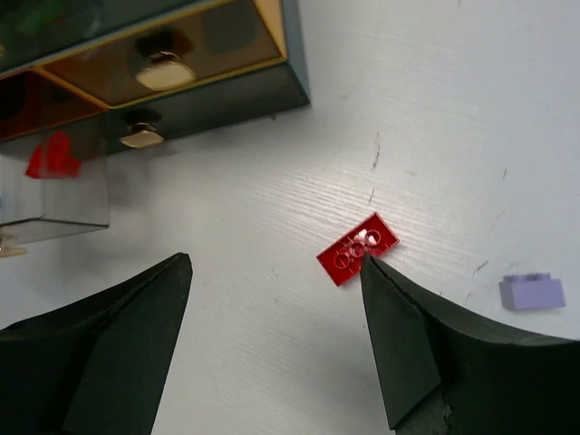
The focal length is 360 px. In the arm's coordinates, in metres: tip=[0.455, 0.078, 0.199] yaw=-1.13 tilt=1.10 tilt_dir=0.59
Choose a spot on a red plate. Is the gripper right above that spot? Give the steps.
Red plate: at (373, 237)
Spot straight below the gripper: (334, 277)
Error right in the picture ≈ 0.034 m
Error up in the picture ≈ 0.032 m
Picture right, in the arm's axes = (cos(yaw), sin(yaw)) = (cos(-1.13), sin(-1.13)) = (0.427, -0.904)
Picture up, in the arm's axes = (-sin(yaw), cos(yaw)) = (0.904, 0.427)
Move = error right · picture right + error up · picture up = 0.034 · (0.427, -0.904) + 0.032 · (0.904, 0.427) = (0.043, -0.017) m
Target = tip + move = (0.455, 0.078) + (0.043, -0.017) = (0.498, 0.061) m
Distance to move = √(0.043² + (-0.017)²) = 0.046 m
Lined up (within 0.02 m)? 0.046 ≥ 0.02, so no
